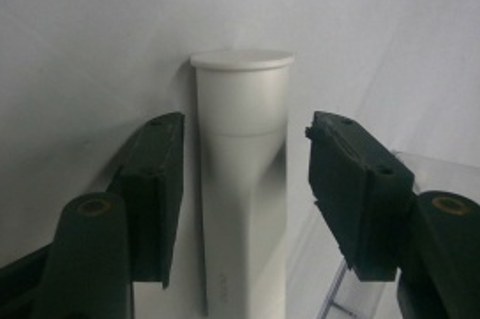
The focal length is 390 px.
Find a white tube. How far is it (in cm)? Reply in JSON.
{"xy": [242, 175], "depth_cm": 8.8}
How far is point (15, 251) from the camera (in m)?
0.09
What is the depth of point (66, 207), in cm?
6.5
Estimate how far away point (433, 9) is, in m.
0.20
